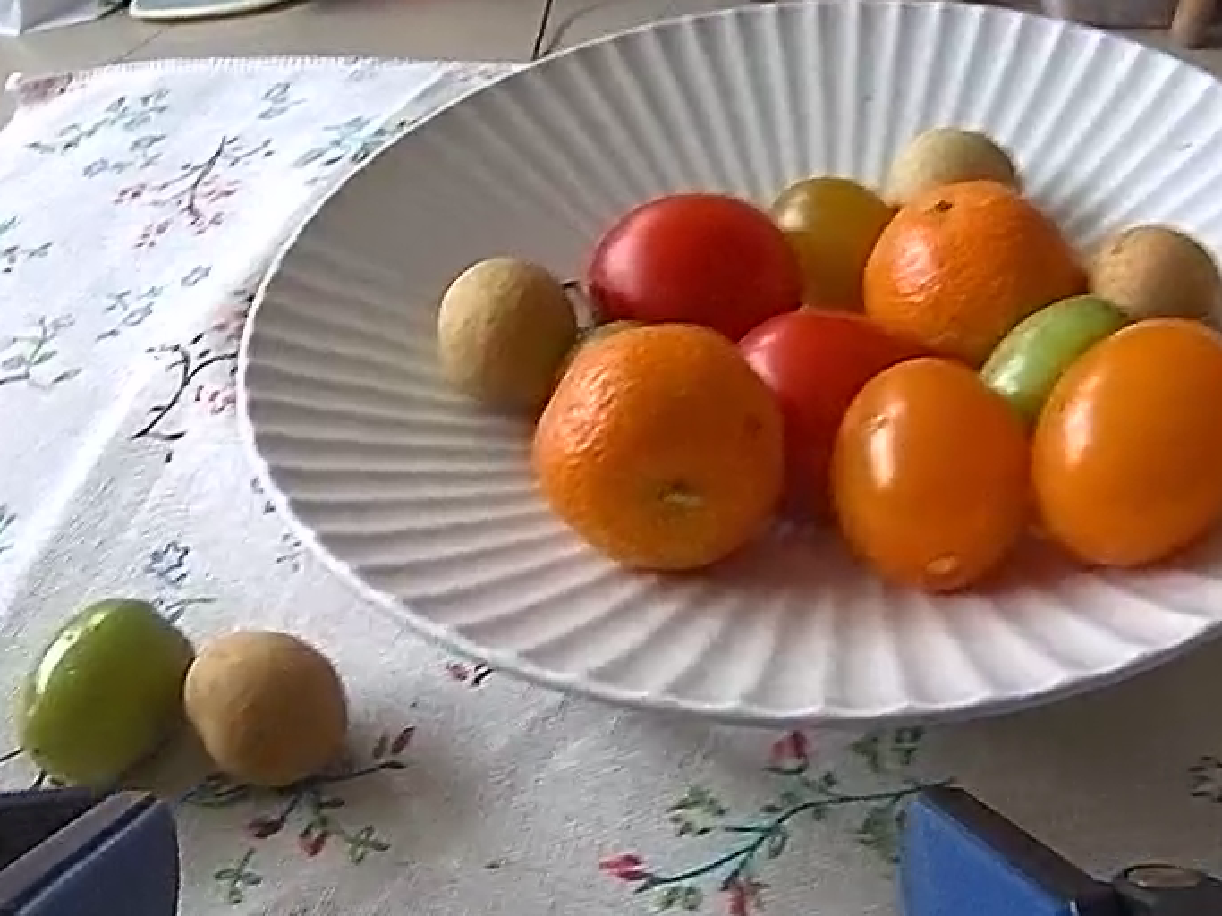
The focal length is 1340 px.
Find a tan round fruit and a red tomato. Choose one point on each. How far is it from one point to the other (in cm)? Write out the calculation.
Tan round fruit: at (265, 709), depth ≈ 20.2 cm
Red tomato: at (673, 256), depth ≈ 23.6 cm
Offset in the image plane ≈ 10.1 cm
Depth offset = 23.6 − 20.2 = 3.4 cm
Distance = √(offset in the image plane² + depth offset²) = √(10.1² + 3.4²) = 10.7 cm
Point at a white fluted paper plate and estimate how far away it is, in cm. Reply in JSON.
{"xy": [405, 483], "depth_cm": 21.3}
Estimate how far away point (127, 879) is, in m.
0.117
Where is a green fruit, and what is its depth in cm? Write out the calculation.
Location: (106, 686)
Edges: (51, 641), (158, 747)
Span in pixels = √((158 − 51)² + (747 − 641)²) = 151 px
True span ≈ 2.5 cm
Distance from the camera = focal length × true span ÷ span in pixels = 1340 × 2.5 ÷ 151 = 22.2 cm
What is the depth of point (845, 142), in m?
0.282
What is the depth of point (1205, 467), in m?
0.159
